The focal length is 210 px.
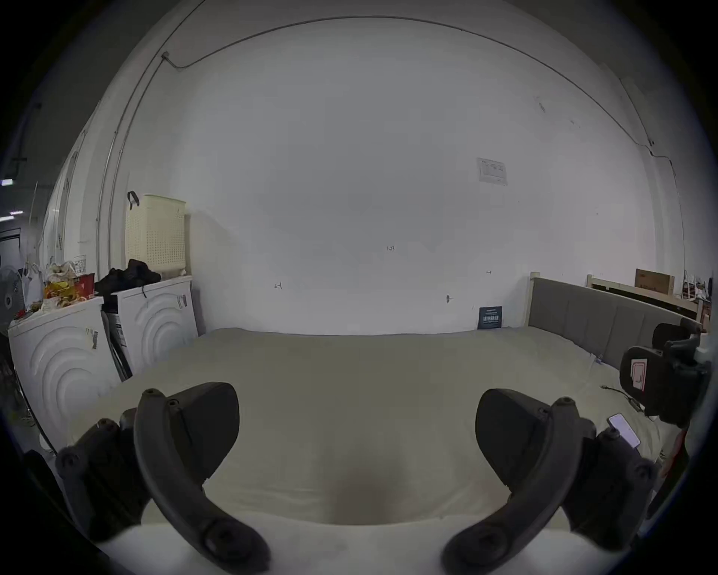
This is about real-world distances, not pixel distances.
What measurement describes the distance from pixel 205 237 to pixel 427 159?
148.1cm

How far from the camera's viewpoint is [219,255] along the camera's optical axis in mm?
1163

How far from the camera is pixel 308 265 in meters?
1.155

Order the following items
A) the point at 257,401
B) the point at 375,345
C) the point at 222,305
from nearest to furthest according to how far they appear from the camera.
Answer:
the point at 257,401 < the point at 375,345 < the point at 222,305

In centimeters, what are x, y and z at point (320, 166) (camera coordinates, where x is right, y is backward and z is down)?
(-22.3, -106.9, -69.5)

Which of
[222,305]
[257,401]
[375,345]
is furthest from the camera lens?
[222,305]

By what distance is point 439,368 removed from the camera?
746 millimetres

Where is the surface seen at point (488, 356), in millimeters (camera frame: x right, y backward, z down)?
(556, -782, 296)

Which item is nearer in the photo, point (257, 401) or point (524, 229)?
point (257, 401)

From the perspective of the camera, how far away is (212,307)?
1215 millimetres

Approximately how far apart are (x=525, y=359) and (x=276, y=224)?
1423mm

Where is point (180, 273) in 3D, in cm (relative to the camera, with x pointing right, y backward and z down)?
(-116.3, -105.8, -9.6)

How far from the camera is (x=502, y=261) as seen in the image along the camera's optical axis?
1.114 metres

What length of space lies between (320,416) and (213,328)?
117.6 cm

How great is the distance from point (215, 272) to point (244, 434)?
3.670ft

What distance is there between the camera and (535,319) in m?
1.008

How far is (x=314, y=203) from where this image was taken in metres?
1.103

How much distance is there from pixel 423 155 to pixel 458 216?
41.4cm

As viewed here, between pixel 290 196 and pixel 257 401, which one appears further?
pixel 290 196

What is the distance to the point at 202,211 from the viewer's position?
1121 mm

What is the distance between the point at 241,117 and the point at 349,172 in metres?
0.955

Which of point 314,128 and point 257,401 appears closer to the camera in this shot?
point 257,401

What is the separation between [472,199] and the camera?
1.068m
